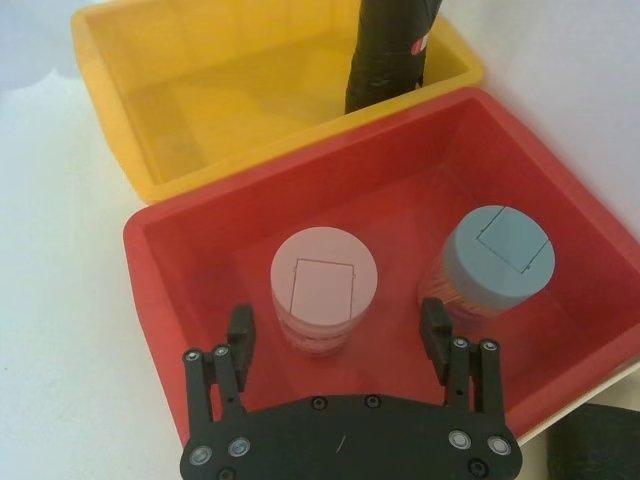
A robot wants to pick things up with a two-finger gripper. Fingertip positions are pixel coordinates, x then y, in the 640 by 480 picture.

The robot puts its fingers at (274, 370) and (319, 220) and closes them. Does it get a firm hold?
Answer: Yes

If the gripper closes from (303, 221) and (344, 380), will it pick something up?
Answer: Yes

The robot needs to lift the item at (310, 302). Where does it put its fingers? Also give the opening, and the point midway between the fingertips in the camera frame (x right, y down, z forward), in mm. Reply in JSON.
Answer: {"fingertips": [[255, 289], [390, 300]], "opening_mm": 70, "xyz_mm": [1, 29, 204]}

